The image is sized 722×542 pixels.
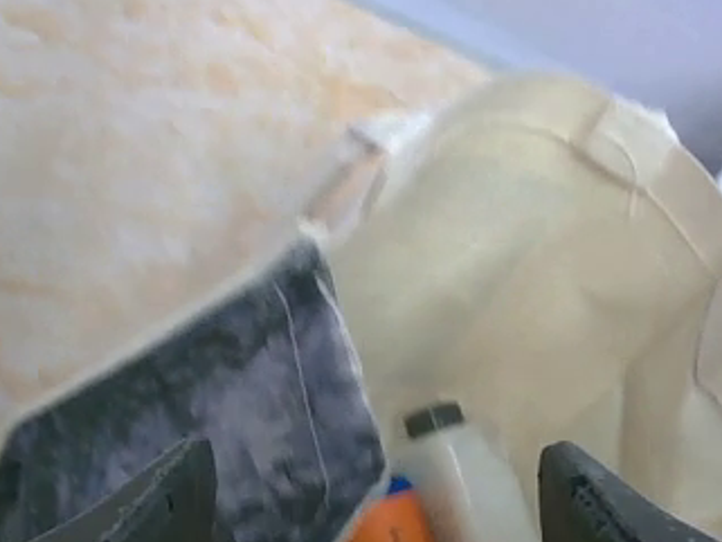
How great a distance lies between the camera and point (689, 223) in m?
0.421

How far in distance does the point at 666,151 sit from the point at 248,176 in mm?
285

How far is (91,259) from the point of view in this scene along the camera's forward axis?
1.740ft

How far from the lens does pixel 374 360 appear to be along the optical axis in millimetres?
524

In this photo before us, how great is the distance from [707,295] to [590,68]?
0.415 meters

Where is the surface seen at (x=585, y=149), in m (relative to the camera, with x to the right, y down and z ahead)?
(0.108, -0.058, 0.428)

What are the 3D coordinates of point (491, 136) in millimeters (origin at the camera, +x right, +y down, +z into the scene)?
(61, -63, 419)

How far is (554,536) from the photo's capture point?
0.139 meters

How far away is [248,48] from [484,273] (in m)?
0.264

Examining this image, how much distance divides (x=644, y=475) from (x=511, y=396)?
0.125 meters

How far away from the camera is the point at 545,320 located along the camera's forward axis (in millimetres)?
504

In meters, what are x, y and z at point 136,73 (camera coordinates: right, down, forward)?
(-0.148, -0.129, 0.595)

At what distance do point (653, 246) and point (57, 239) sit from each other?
0.337 m

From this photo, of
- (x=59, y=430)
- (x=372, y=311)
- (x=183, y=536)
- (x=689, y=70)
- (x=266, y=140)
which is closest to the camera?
(x=183, y=536)

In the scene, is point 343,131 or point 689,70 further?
point 689,70

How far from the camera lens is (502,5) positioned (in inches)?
28.93

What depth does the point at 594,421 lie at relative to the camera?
488mm

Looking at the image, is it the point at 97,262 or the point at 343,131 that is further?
the point at 343,131

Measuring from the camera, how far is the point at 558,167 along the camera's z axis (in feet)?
1.431

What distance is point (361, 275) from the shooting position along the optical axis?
0.461 metres

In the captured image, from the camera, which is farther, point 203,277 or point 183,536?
point 203,277

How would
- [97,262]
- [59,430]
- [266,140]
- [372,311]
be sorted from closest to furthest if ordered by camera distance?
[59,430] < [372,311] < [97,262] < [266,140]

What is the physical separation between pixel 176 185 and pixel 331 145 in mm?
123
